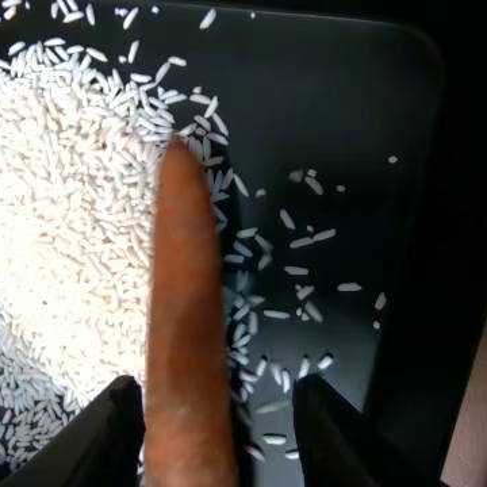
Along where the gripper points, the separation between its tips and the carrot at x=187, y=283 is 3 centimeters.
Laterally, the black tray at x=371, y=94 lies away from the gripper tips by 4 centimeters to the right.
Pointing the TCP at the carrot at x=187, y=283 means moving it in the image up.
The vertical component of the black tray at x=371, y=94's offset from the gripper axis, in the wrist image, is 6 centimeters up.
